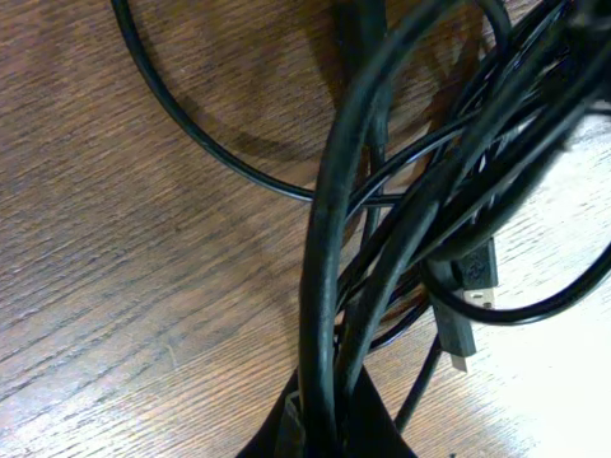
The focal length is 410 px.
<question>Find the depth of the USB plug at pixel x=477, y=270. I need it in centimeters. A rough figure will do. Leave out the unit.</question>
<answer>13</answer>
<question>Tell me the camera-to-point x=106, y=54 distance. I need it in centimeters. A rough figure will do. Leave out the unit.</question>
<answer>10</answer>
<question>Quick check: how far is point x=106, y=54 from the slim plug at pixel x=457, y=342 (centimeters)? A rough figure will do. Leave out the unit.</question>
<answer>13</answer>
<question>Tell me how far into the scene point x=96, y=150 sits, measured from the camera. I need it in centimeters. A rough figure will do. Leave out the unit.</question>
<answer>11</answer>
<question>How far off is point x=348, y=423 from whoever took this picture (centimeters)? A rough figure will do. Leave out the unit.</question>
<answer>7</answer>
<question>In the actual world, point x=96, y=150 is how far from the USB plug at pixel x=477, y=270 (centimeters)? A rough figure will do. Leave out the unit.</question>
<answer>12</answer>
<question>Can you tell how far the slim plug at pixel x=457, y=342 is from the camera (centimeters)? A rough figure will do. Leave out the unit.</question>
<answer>14</answer>
